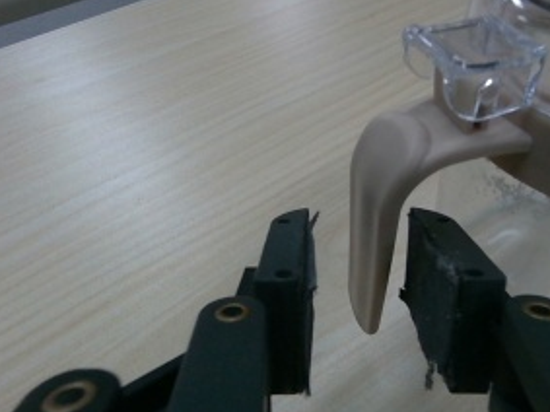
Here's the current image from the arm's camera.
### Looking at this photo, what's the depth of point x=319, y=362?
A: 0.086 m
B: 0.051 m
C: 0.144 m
C

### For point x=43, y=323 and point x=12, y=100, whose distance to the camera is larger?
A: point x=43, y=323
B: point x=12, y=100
B

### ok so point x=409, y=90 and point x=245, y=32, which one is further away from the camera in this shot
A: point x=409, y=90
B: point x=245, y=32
B

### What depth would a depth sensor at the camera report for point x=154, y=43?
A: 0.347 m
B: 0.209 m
A

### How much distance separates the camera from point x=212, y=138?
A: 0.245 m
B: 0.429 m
A

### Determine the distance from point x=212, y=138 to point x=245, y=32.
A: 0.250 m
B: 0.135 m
B

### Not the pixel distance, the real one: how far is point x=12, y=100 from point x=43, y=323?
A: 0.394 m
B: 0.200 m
B

